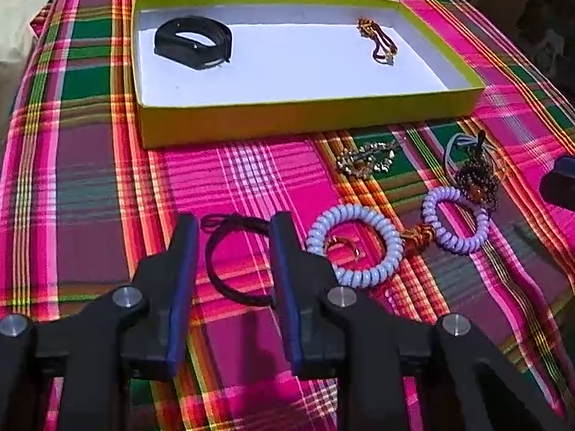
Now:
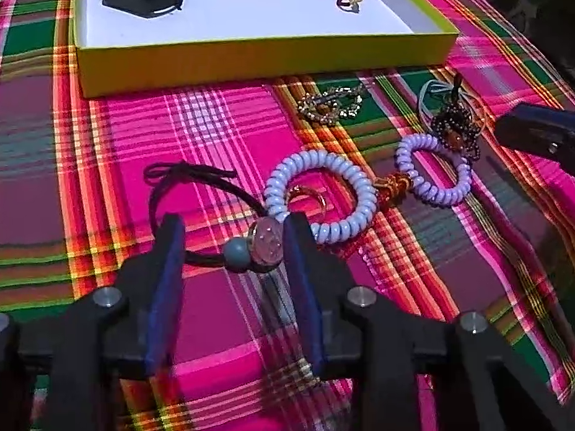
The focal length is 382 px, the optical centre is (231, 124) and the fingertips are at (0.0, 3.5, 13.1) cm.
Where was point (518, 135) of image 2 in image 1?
[557, 191]
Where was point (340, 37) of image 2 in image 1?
[378, 97]
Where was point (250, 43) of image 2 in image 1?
[297, 104]
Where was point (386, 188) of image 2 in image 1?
[412, 239]
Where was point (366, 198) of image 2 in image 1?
[394, 248]
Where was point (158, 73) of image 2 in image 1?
[213, 129]
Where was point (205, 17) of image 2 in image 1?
[252, 71]
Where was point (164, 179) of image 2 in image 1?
[219, 228]
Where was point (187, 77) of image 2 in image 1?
[238, 132]
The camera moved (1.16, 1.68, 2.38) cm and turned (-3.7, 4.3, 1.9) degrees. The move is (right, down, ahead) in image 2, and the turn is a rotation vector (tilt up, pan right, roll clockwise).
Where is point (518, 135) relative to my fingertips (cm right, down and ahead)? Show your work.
Same point in image 1: (557, 191)
Lens distortion: too large to triangulate
Depth by eye ≈ 15.8 cm
Right of the camera ≈ 14.9 cm
Down from the camera ≈ 0.5 cm
Offset = (right, down, depth) − fingertips = (14.9, 0.5, 15.8) − (0.0, 3.5, 13.1) = (14.9, -3.0, 2.7) cm
Would the fingertips close on that exact spot? no
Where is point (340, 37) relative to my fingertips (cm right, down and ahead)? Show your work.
Same point in image 1: (378, 97)
Lens distortion: too large to triangulate
Depth by eye ≈ 22.4 cm
Right of the camera ≈ 6.7 cm
Down from the camera ≈ -5.4 cm
Offset = (right, down, depth) − fingertips = (6.7, -5.4, 22.4) − (0.0, 3.5, 13.1) = (6.7, -8.9, 9.3) cm
Would the fingertips close on that exact spot? no
